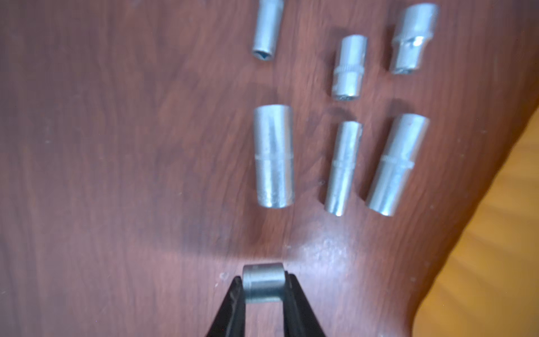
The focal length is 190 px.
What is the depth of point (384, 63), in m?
0.10
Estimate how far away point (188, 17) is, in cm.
9.7
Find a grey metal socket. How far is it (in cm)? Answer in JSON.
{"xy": [414, 31], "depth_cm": 8.3}
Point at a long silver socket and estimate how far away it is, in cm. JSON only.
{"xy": [410, 124], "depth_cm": 9.0}
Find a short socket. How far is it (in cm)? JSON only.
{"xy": [349, 72], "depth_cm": 8.8}
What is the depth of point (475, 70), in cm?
9.6
